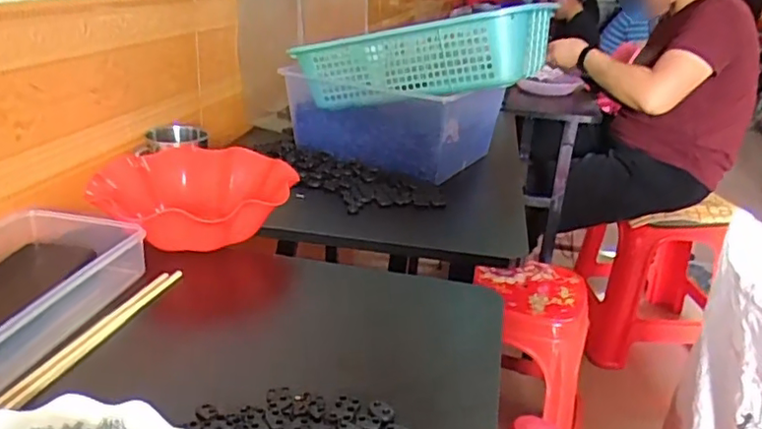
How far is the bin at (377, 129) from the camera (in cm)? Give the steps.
Opposite edges: (277, 70), (504, 94)
Physical size ≈ 36.6 cm
Size in pixels = √((504 - 277)² + (94 - 70)²) = 228 px
Focal length ≈ 620 px
Depth = focal length · physical size / size in pixels = 620 · 36.6 / 228 = 99.5 cm
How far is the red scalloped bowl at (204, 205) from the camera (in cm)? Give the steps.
Opposite edges: (85, 188), (289, 196)
Physical size ≈ 24.2 cm
Size in pixels = √((289 - 85)² + (196 - 188)²) = 204 px
Depth = focal length · physical size / size in pixels = 620 · 24.2 / 204 = 73.5 cm
